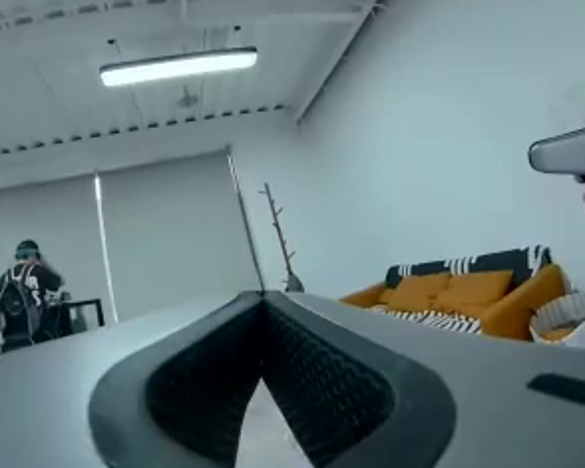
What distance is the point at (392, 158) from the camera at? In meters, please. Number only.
2.53

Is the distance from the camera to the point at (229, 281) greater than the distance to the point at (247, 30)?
Yes.

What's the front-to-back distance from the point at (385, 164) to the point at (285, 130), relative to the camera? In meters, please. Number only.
0.95

